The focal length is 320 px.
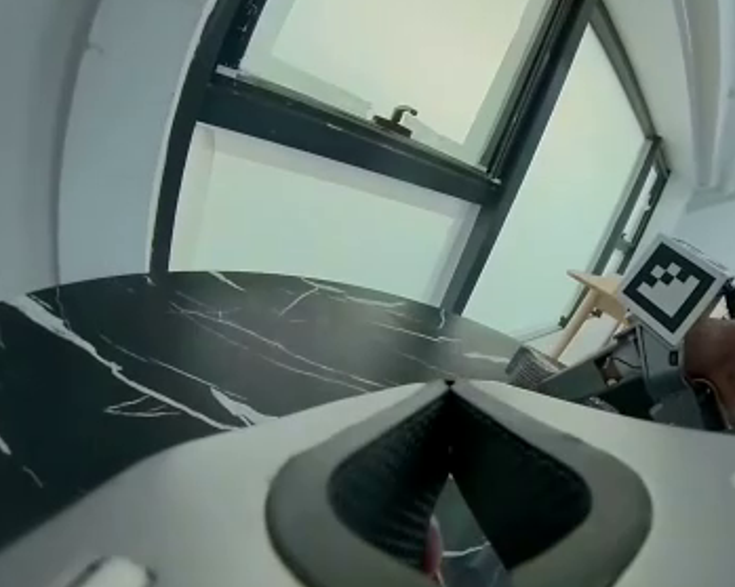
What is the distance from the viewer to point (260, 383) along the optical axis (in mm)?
263

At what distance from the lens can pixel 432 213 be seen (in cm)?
95.6

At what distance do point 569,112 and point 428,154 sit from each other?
0.82 m

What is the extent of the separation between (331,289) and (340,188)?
41.5 cm

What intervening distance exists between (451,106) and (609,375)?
0.84 m

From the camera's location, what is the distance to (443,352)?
380 millimetres

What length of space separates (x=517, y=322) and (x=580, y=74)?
137.8 centimetres

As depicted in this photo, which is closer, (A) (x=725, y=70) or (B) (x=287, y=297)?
(B) (x=287, y=297)

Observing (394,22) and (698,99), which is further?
(698,99)

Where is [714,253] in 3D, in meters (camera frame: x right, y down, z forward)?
(3.661, -0.235, 2.113)

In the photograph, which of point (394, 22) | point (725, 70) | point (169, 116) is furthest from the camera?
point (725, 70)

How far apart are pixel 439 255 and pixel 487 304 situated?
0.51m

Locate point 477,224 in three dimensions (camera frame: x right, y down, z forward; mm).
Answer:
(370, -234, 1015)

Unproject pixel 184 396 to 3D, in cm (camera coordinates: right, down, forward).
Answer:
(-13.3, 7.7, 22.6)

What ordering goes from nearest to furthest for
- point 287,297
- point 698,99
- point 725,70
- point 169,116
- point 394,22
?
point 169,116 → point 287,297 → point 394,22 → point 725,70 → point 698,99

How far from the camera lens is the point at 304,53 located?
0.55 metres

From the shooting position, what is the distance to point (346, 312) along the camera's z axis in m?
0.40

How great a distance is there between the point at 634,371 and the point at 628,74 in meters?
1.73

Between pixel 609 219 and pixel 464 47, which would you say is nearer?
pixel 464 47

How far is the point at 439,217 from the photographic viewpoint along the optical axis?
3.201 feet

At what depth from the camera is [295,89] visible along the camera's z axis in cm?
59.5

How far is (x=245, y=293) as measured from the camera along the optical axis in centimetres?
36.2

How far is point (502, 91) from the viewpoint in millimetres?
812
